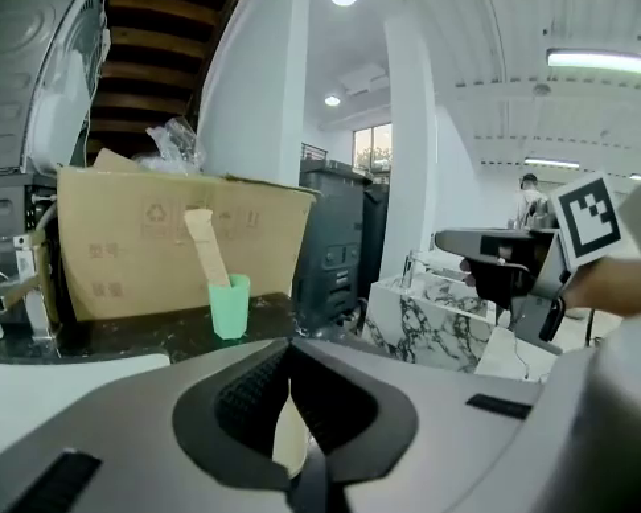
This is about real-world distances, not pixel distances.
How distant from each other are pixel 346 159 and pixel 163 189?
6.663m

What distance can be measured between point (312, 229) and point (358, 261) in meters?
0.452

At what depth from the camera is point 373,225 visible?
4.799 ft

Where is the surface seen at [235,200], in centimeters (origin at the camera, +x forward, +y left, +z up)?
(34.1, 15.7, 10.5)

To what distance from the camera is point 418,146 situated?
1072 mm

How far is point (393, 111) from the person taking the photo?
112.5cm

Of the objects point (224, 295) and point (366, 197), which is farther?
point (366, 197)

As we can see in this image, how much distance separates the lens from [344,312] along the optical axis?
1.303m

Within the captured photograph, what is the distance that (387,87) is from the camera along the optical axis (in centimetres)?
411.0

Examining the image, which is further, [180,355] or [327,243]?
[327,243]

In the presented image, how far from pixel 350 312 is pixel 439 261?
2.932ft

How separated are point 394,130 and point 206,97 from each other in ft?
5.568

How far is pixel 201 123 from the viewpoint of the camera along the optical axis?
5.099ft

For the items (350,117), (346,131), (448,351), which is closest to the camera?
(448,351)

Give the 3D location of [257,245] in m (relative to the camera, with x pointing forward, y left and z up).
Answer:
(0.415, 0.136, 0.023)

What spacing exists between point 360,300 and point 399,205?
29.02 inches

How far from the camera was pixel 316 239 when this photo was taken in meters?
1.001

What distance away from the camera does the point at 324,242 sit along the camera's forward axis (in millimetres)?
1038

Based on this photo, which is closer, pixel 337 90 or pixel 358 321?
pixel 358 321

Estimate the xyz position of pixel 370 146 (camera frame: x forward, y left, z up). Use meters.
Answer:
(5.601, -1.627, 3.325)

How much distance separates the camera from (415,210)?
1.155 meters

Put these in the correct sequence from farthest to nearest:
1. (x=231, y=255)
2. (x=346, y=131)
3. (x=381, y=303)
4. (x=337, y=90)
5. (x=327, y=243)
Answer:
(x=346, y=131), (x=337, y=90), (x=327, y=243), (x=381, y=303), (x=231, y=255)

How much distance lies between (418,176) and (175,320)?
1.317 metres
